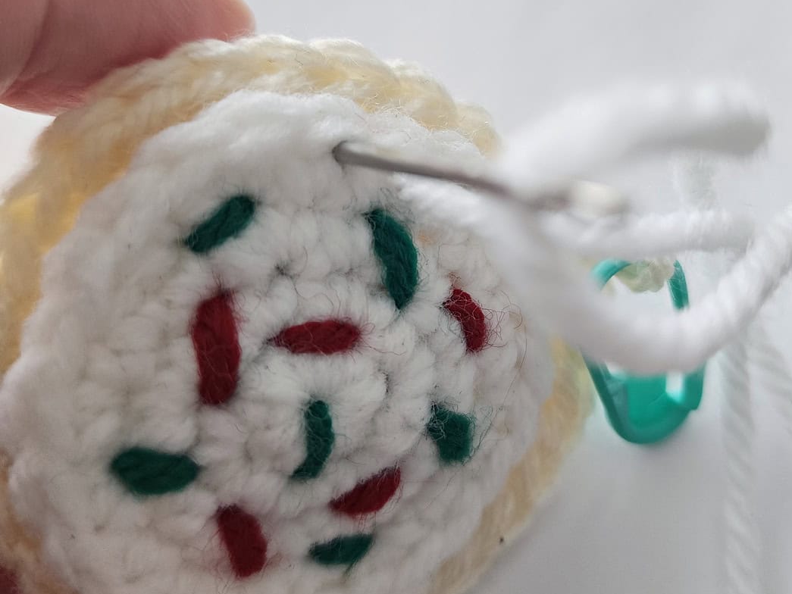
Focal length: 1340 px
What's the depth of the green sprinkle stitch at (394, 255) in this frame, in mm?
122
Give the depth of the teal plastic stitch marker at (646, 393) relative to the camera. In mm, please.
142
please estimate depth for the red sprinkle stitch at (217, 349)
In mm, please.
117
